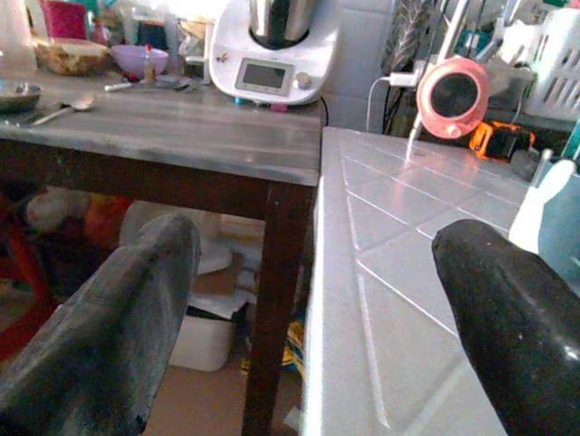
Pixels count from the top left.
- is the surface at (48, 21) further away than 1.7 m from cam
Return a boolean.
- False
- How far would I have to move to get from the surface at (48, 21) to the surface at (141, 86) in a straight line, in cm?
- About 31.2 cm, straight-line.
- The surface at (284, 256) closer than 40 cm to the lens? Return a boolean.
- False
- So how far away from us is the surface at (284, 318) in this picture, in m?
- 0.576 m, roughly.
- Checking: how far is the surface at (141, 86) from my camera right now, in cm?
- 81.8 cm from the camera.
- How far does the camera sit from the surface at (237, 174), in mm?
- Approximately 461 mm.
